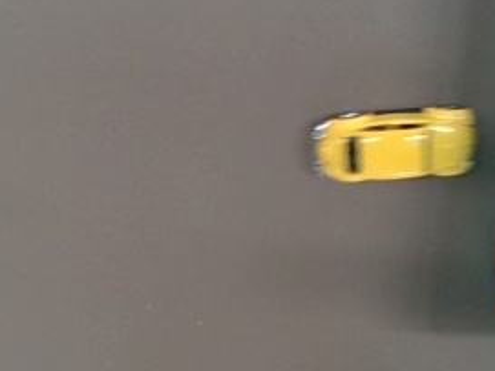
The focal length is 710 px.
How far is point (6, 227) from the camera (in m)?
0.538
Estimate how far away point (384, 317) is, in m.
0.550
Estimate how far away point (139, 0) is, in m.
0.478
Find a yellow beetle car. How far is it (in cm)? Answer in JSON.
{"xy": [386, 145], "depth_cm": 47.6}
